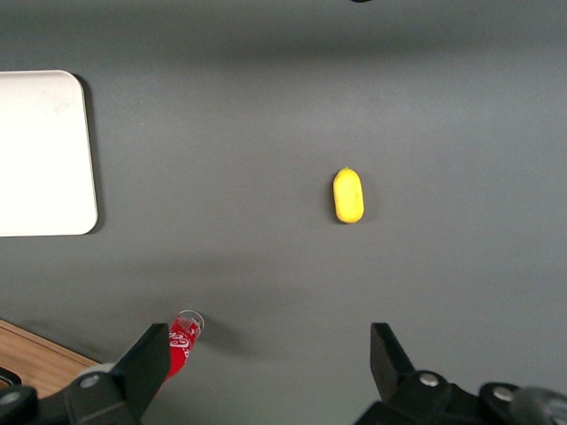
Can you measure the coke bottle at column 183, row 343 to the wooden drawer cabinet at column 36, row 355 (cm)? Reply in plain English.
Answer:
Approximately 27.5 centimeters.
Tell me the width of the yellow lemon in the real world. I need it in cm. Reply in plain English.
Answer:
4.5 centimeters or so.
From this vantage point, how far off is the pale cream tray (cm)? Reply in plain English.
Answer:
The camera is 56.3 centimeters from the pale cream tray.
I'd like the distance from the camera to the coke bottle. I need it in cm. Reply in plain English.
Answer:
52.6 centimeters from the camera.
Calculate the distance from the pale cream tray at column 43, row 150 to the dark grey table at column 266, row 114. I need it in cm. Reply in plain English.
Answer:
It's about 37.5 centimeters.
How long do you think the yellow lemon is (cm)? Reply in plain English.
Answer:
That's around 9.0 centimeters.
